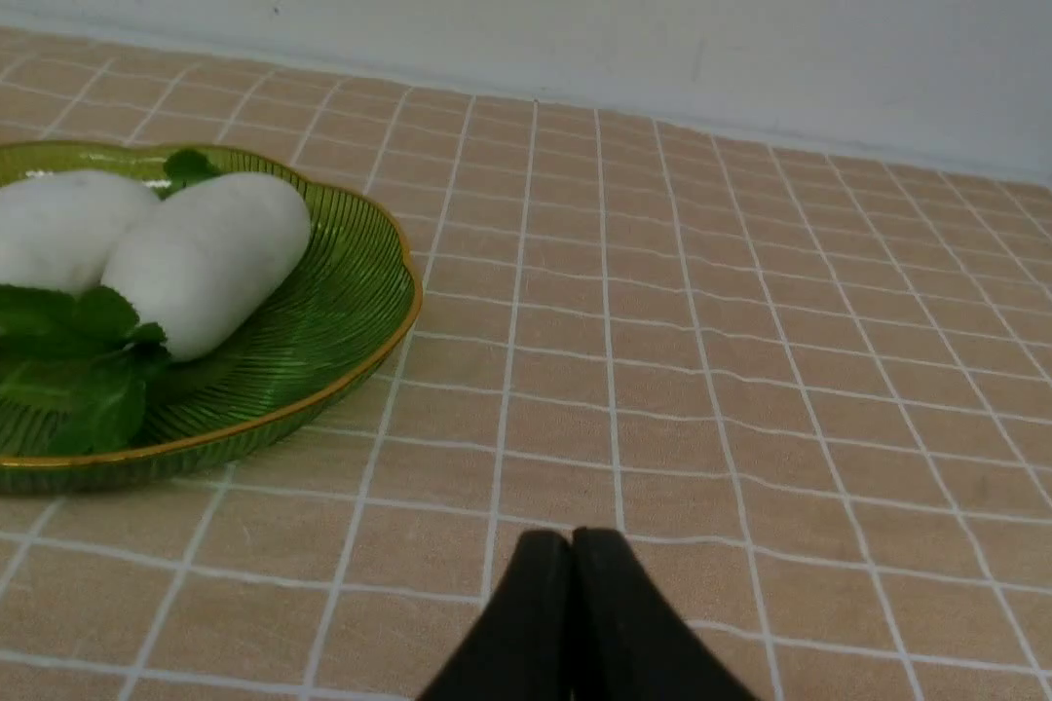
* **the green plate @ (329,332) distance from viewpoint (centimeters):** 39.8
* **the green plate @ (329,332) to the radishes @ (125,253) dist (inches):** 3.5
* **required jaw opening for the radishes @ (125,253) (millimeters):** 62
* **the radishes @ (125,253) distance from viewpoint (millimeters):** 357
